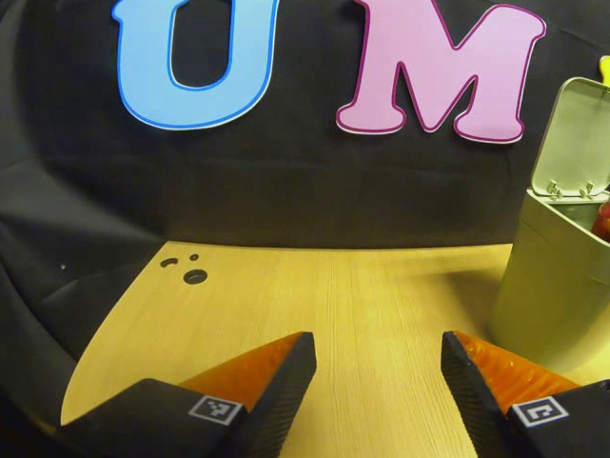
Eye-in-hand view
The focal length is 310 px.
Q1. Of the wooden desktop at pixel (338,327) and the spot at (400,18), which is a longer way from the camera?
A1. The wooden desktop at pixel (338,327).

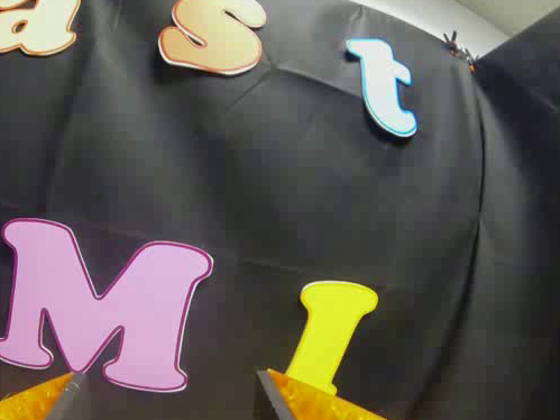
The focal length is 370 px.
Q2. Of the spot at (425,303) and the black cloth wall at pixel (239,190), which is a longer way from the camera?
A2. The spot at (425,303).

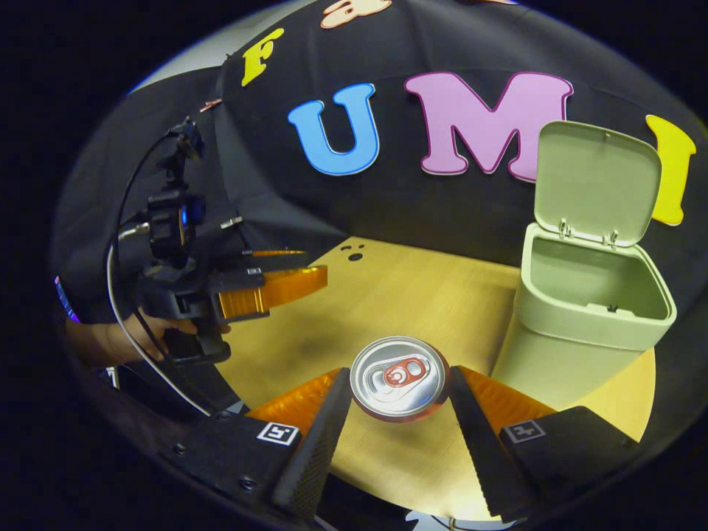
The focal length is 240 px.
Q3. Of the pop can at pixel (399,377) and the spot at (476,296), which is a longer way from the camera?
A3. The spot at (476,296).

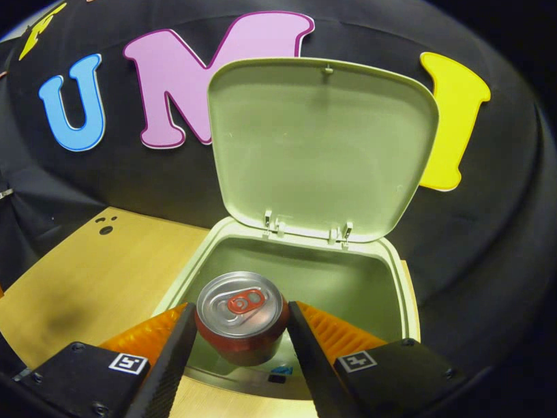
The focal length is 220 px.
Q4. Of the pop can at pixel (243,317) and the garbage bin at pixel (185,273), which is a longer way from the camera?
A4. The garbage bin.

